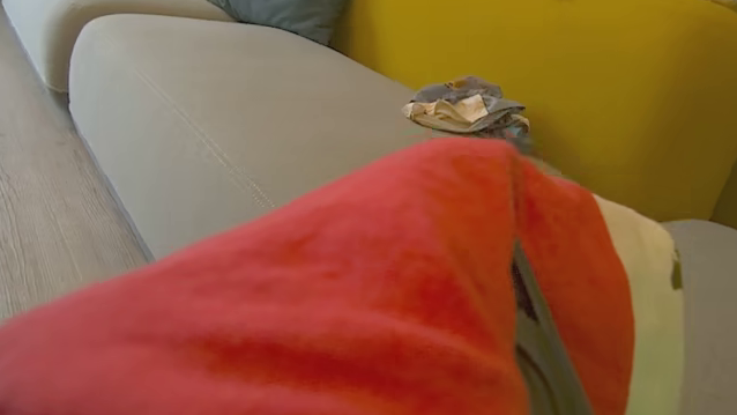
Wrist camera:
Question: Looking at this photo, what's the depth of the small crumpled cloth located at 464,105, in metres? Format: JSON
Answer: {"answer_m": 0.887}

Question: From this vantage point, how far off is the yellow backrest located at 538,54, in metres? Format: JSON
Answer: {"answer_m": 0.970}

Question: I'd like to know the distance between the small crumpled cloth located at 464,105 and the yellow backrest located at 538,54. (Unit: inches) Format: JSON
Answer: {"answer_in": 8.1}

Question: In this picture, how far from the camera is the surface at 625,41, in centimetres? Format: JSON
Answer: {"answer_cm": 84.1}

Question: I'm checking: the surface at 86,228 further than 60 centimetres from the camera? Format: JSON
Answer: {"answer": true}

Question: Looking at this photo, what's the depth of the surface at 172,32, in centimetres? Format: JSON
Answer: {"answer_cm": 123.1}

